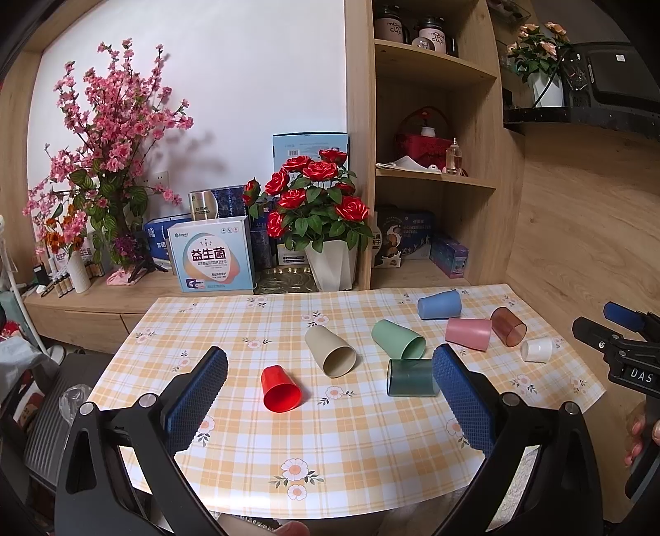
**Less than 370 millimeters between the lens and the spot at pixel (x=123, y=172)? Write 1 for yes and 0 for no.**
0

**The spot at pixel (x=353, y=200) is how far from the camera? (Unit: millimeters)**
approx. 608 millimeters

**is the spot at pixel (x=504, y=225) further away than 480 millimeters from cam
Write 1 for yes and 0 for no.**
1

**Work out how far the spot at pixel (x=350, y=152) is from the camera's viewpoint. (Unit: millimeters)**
approx. 829 millimeters

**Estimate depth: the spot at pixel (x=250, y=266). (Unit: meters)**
approx. 0.797 meters

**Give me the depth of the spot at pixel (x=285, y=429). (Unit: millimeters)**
approx. 351 millimeters

